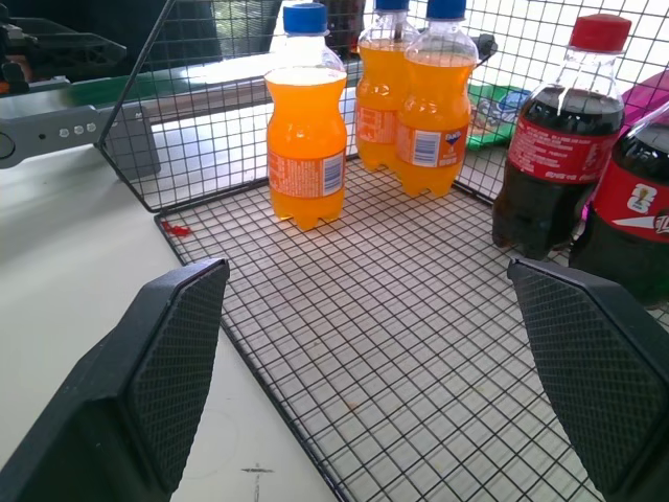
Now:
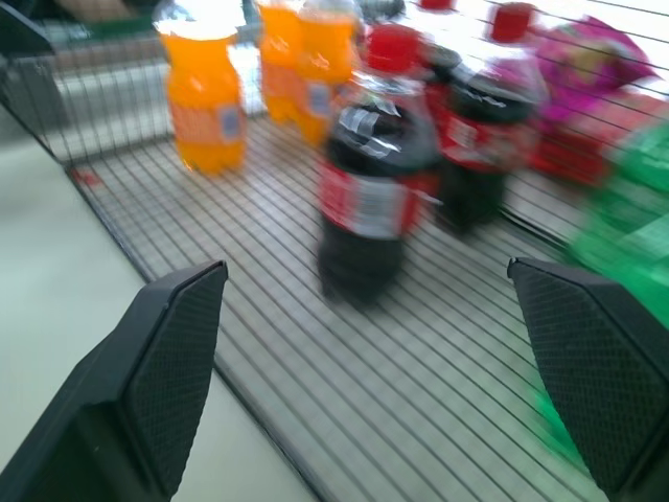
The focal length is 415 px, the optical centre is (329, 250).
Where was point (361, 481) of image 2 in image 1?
out of view
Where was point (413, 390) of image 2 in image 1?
out of view
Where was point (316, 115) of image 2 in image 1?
[419, 164]
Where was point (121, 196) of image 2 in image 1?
[212, 250]
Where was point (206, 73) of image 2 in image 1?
[310, 121]
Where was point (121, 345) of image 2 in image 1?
on the gripper
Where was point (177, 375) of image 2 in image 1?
on the gripper
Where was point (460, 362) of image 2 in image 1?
out of view
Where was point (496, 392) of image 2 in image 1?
out of view
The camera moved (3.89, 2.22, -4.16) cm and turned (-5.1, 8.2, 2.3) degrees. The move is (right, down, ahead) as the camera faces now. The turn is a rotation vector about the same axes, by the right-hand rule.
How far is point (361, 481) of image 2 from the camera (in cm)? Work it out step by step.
In image 1: out of view, so can't triangulate
Depth ~ 19.5 cm
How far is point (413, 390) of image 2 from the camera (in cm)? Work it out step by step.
In image 1: out of view, so can't triangulate
Depth ~ 23.3 cm
